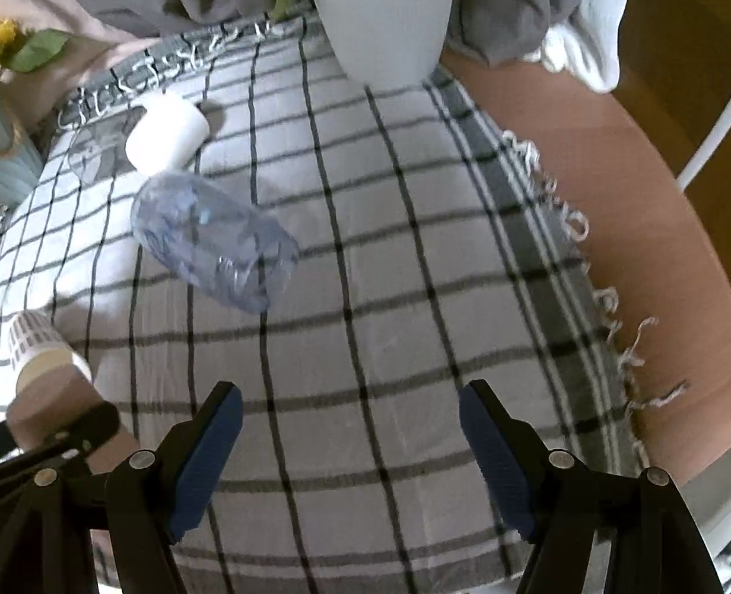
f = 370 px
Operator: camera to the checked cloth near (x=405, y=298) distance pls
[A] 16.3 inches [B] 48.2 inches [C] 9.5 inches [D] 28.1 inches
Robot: C
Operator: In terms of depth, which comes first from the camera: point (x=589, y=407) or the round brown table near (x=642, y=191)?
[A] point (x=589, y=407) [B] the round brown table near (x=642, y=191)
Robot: A
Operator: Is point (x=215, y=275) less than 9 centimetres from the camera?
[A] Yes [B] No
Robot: B
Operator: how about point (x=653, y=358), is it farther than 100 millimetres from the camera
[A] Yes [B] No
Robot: A
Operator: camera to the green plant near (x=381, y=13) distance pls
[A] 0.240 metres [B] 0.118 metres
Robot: A
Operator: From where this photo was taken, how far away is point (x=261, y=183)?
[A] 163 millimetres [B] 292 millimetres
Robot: B
